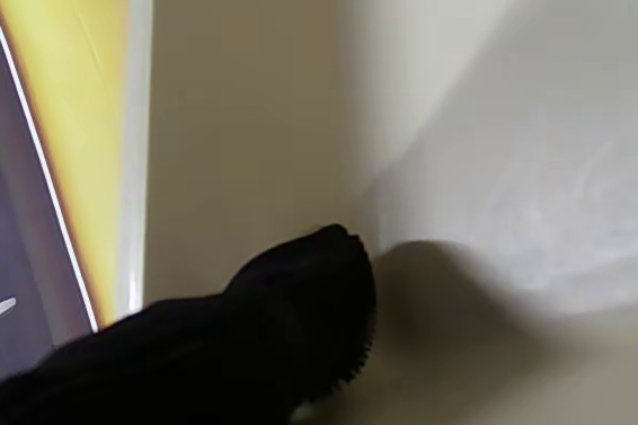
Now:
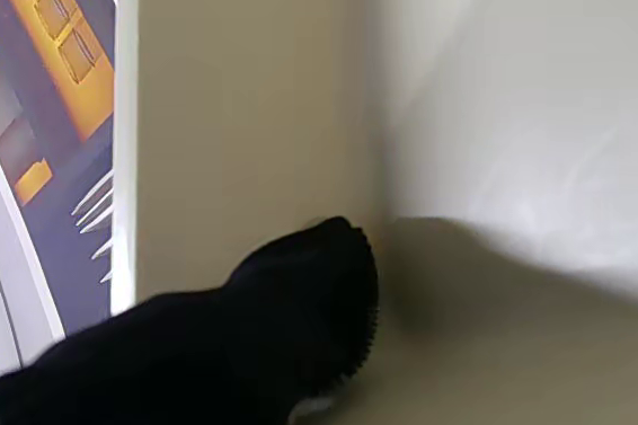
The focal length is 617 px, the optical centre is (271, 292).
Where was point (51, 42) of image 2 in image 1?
out of view
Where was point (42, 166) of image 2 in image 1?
out of view
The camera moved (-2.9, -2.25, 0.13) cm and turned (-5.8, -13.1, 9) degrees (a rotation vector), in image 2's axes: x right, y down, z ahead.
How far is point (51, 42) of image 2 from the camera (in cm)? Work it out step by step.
Match in image 1: out of view, so can't triangulate
Depth by eye ~ 62.1 cm
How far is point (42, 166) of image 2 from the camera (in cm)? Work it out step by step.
Match in image 1: out of view, so can't triangulate
Depth by eye ~ 66.4 cm
